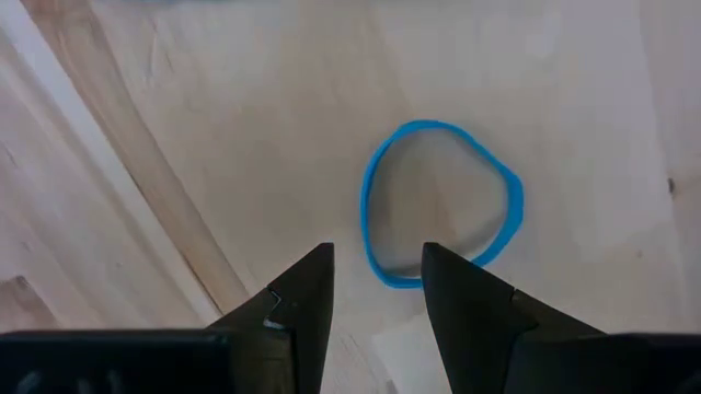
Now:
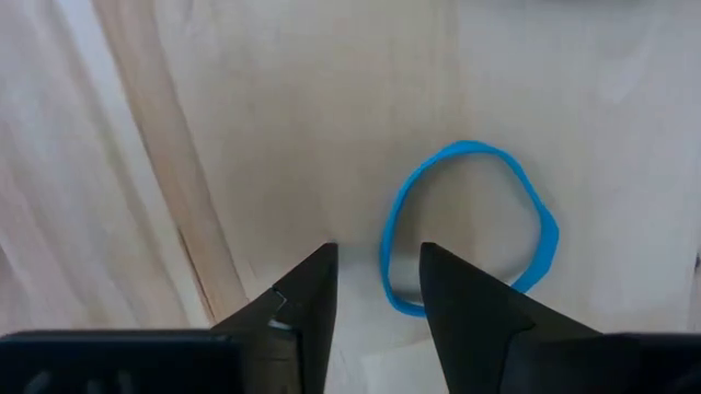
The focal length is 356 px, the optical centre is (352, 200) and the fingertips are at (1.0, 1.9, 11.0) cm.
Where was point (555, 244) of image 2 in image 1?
[522, 201]
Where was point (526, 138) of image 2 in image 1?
[469, 109]
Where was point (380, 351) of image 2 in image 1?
[383, 330]
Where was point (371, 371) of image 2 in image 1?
[381, 349]
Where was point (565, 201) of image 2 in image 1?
[522, 160]
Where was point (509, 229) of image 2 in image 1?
[478, 195]
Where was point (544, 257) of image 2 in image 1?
[516, 215]
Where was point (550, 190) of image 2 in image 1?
[507, 153]
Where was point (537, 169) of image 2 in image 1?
[487, 135]
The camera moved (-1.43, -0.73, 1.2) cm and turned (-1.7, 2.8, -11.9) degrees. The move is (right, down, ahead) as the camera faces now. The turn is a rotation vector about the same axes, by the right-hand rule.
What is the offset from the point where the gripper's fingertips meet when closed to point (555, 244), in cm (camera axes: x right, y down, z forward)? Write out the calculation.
Match in image 1: (522, 201)
Lens distortion: small
Corrected for the turn = (522, 201) rotated by (1.7, -2.8, 11.9) degrees = (498, 223)
Parallax in x = 498 - 555 = -57 px
Pixels from centre = 498 - 352 = 146 px
Depth = (focal length * move right - pixels from centre * move ahead) / parallax = (356 * (-1.43) - 146 * 1.2) / (-57) = (-509.08 - 175.2) / (-57) = -684.28 / (-57) = 12.0 cm
Right of the camera = (x - centre x) * depth / focal length = (555 - 352) * 12.0 / 356 = 6.8 cm
Down from the camera = (y - centre y) * depth / focal length = (244 - 200) * 12.0 / 356 = 1.5 cm
From the fingertips = (right, down, depth) - fingertips = (6.8, 1.5, 12.0) - (1.0, 1.9, 11.0) = (5.8, -0.4, 1.0) cm
Between the fingers? no
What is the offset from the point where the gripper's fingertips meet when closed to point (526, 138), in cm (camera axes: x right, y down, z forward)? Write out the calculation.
Match in image 1: (469, 109)
Lens distortion: small
Corrected for the turn = (469, 109) rotated by (1.7, -2.8, 11.9) degrees = (468, 123)
Parallax in x = 468 - 526 = -58 px
Pixels from centre = 468 - 352 = 116 px
Depth = (focal length * move right - pixels from centre * move ahead) / parallax = (356 * (-1.43) - 116 * 1.2) / (-58) = (-509.08 - 139.2) / (-58) = -648.28 / (-58) = 11.2 cm
Right of the camera = (x - centre x) * depth / focal length = (526 - 352) * 11.2 / 356 = 5.5 cm
Down from the camera = (y - centre y) * depth / focal length = (138 - 200) * 11.2 / 356 = -2.0 cm
From the fingertips = (right, down, depth) - fingertips = (5.5, -2.0, 11.2) - (1.0, 1.9, 11.0) = (4.5, -3.9, 0.2) cm
Between the fingers? no
